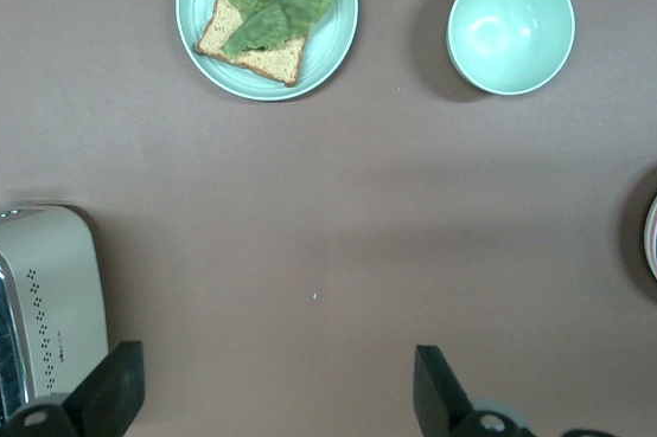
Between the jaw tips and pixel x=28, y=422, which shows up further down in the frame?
pixel x=28, y=422
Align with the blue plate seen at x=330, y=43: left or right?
right
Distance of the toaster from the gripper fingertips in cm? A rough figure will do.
32 cm
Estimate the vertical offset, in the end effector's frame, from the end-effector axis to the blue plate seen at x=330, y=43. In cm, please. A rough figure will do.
up: 20 cm
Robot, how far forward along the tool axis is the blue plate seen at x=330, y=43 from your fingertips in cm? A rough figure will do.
37 cm
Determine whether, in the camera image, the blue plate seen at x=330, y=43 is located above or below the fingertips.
above
